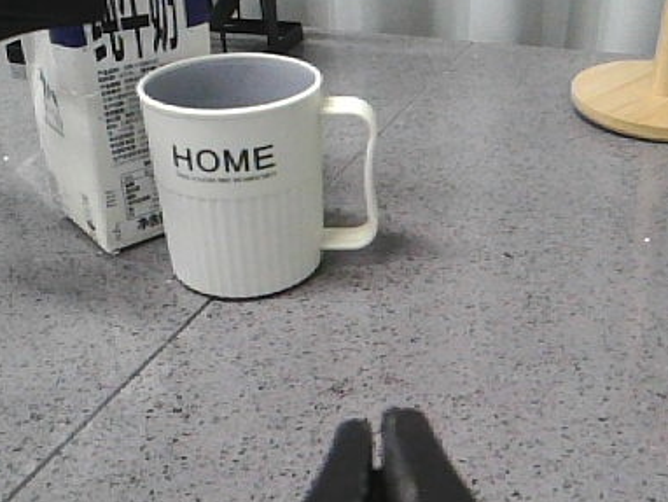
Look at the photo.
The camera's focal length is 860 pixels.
Prompt: Does the spot at column 478, row 464 appear deeper in the image than the spot at column 48, row 340?
Response: No.

Prompt: Which is the more distant of the spot at column 9, row 65 and the spot at column 424, row 202? Tell me briefly.
Response: The spot at column 9, row 65, by depth.

Prompt: Looking at this photo, what's the depth of the spot at column 186, row 142? Tell me briefly.
Response: Roughly 14.4 inches from the viewpoint.

Prompt: The spot at column 210, row 137 — depth? Tell me briefly.
Response: Close to 14.2 inches.

Prompt: How far are the spot at column 186, row 142 and the spot at column 48, row 340 from each other? Tell me briefly.
Response: Around 4.3 inches, point to point.

Prompt: Checking: how far is the spot at column 348, row 324 from my camera right now? Tell me briefly.
Response: Estimated at 15.3 inches.

Prompt: How far does the spot at column 478, row 464 sit from the spot at column 348, row 324? Tell me briefly.
Response: It's about 4.0 inches.

Prompt: The spot at column 210, row 137 and the spot at column 424, row 202: distance? Tell me briefly.
Response: 6.6 inches or so.

